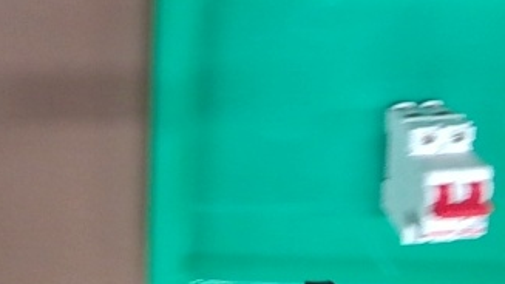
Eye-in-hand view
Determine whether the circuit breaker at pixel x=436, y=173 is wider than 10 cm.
No

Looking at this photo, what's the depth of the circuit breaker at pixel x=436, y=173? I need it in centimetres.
32.9 cm

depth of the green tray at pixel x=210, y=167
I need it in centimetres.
39.8 cm

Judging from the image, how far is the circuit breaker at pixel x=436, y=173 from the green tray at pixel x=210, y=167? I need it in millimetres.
138 mm

